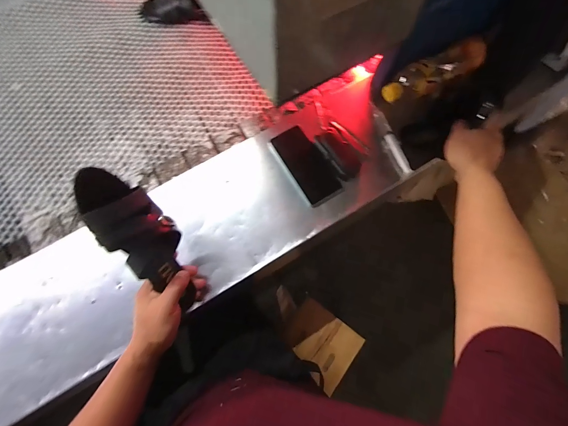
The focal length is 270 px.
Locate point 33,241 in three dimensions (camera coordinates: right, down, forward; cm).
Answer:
(-46.9, 5.3, 50.8)

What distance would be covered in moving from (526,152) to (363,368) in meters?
1.090

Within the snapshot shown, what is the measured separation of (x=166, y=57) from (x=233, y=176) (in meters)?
0.357

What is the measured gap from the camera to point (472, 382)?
244 millimetres

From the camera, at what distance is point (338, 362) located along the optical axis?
660mm

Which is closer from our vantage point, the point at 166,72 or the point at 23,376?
the point at 23,376

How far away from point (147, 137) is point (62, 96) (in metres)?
0.239

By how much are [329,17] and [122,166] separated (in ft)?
1.540

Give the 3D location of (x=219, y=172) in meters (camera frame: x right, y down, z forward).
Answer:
(-0.126, -0.079, 0.529)

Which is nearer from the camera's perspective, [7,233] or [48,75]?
[7,233]

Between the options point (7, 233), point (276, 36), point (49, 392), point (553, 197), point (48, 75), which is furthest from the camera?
point (553, 197)

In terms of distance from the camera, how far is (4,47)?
0.607m

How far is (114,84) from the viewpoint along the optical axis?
606mm

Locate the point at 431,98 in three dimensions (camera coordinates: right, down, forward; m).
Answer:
(0.301, -0.234, 0.552)

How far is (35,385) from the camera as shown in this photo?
16.56 inches

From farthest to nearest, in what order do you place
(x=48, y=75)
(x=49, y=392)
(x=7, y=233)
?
(x=48, y=75), (x=7, y=233), (x=49, y=392)

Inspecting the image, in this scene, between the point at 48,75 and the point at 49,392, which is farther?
the point at 48,75

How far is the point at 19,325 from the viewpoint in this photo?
454 mm

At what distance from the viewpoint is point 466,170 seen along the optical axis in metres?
0.410

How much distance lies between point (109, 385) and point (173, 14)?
74.7 centimetres

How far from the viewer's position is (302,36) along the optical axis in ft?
1.084

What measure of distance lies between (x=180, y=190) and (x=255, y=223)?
153 mm

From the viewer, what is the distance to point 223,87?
60.9 centimetres
